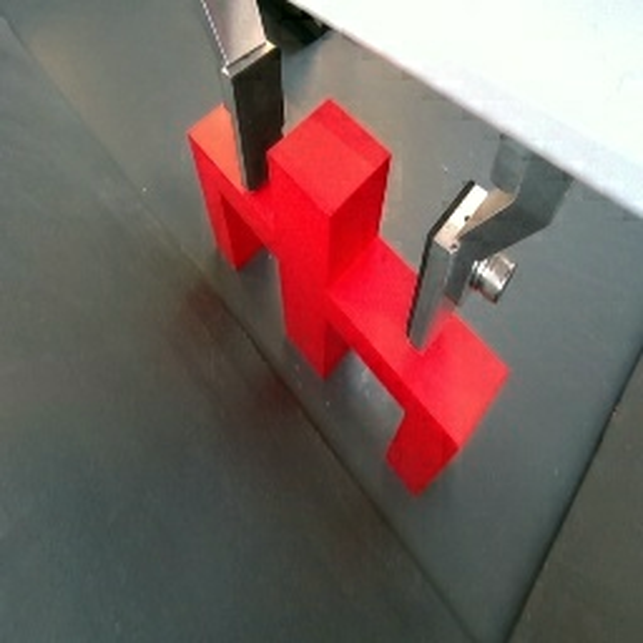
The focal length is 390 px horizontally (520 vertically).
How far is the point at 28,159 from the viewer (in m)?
0.206

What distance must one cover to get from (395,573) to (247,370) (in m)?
0.093

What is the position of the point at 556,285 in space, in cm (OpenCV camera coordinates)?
(14.5, -1.6, 23.3)

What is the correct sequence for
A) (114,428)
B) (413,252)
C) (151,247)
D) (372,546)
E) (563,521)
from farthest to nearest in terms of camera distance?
(413,252)
(151,247)
(563,521)
(372,546)
(114,428)

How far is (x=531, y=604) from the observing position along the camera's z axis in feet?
0.544

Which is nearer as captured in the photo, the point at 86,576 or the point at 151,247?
the point at 86,576

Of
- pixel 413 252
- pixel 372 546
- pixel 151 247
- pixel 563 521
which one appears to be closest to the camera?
pixel 372 546

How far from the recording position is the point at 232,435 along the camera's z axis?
15.7 cm

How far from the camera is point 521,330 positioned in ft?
0.728

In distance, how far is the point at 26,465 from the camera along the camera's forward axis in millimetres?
108

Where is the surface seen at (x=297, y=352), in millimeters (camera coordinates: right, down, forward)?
(-9, 13, 218)

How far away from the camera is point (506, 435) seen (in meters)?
0.200

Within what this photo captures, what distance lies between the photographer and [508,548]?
18.1 centimetres

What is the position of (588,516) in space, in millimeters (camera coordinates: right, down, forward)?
(122, 65, 173)

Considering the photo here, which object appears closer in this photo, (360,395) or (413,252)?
(360,395)

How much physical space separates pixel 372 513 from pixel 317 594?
4.8 centimetres

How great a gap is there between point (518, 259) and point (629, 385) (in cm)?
7.6

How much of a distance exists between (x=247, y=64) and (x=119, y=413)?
0.102 metres

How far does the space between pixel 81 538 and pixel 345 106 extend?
0.262m

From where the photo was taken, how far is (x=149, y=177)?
10.52 inches

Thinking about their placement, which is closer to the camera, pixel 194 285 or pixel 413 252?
pixel 194 285

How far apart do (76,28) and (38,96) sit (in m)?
0.098

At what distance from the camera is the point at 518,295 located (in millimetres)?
230
